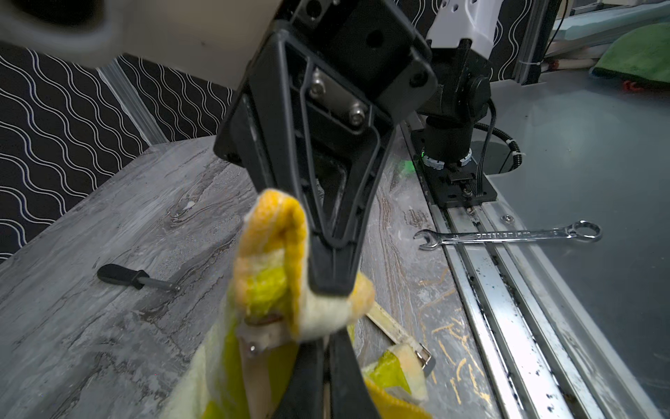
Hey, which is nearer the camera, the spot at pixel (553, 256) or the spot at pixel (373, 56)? spot at pixel (373, 56)
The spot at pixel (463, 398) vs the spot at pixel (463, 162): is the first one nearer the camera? yes
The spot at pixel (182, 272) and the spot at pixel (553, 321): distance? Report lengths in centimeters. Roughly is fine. 40
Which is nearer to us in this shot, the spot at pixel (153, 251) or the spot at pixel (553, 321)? spot at pixel (553, 321)
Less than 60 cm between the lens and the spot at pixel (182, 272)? yes
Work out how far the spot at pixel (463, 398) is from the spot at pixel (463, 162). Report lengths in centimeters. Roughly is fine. 27
